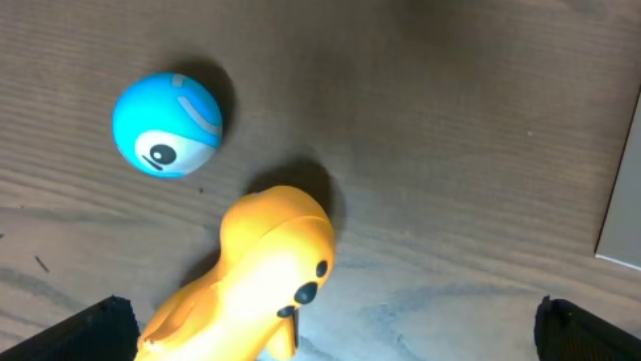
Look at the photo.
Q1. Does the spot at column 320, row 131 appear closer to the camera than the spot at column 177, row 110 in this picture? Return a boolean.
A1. False

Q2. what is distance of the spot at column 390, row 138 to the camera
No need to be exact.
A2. 273 millimeters.

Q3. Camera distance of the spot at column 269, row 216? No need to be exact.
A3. 218 millimeters.

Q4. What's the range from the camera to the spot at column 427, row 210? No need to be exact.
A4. 273 millimeters.

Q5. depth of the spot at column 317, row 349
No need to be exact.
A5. 277 millimeters.

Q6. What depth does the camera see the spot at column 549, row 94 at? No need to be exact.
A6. 268 millimeters.

